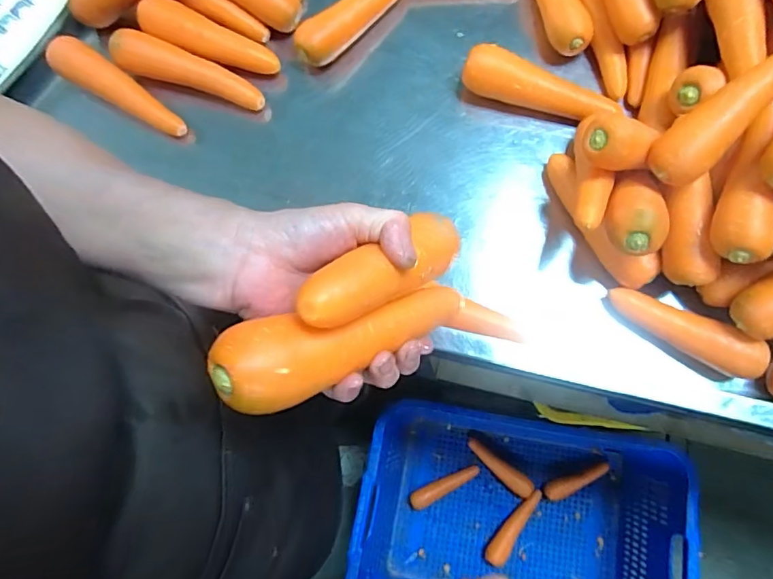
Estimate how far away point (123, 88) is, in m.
0.532
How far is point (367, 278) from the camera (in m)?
0.284
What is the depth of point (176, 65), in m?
0.539
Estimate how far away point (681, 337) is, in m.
0.447
